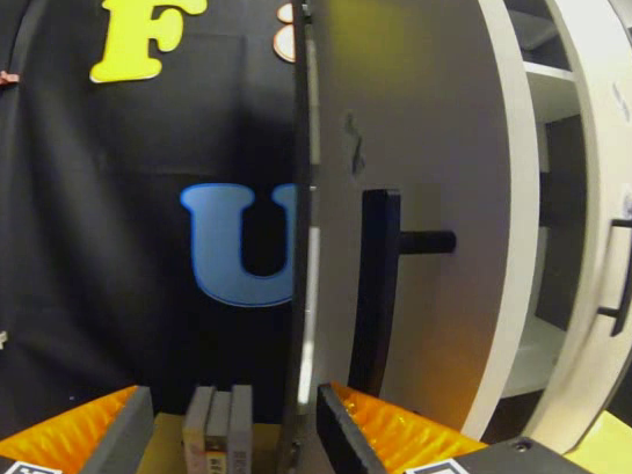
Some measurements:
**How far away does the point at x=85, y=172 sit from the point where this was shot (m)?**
0.731 m.

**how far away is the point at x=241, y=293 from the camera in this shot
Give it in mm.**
841 mm.

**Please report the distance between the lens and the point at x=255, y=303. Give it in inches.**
33.4 in.

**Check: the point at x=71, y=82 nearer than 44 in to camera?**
Yes.

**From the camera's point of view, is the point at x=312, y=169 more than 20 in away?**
No.

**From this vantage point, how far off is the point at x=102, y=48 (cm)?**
71.2 cm.

